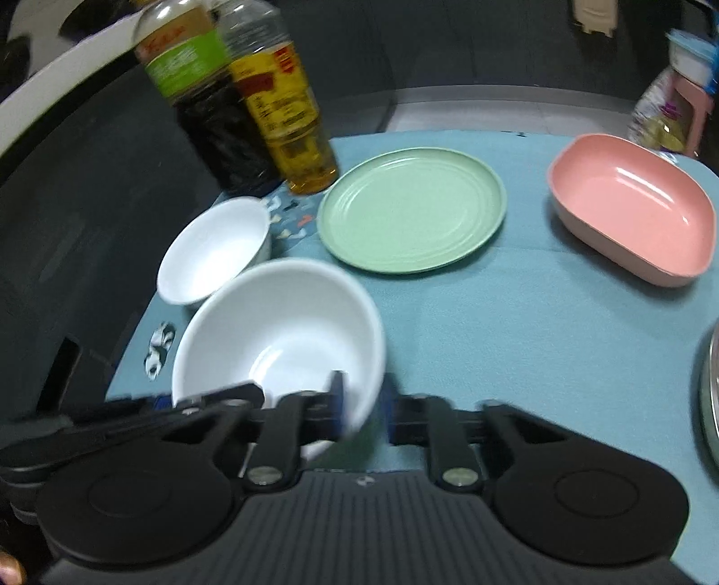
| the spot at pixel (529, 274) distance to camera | 19.6 cm |
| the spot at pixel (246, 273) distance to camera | 17.2 cm |
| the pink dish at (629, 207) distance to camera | 19.8 cm |
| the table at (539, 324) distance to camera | 17.6 cm |
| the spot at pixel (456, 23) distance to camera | 102.7 cm |
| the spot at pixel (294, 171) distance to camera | 28.7 cm |
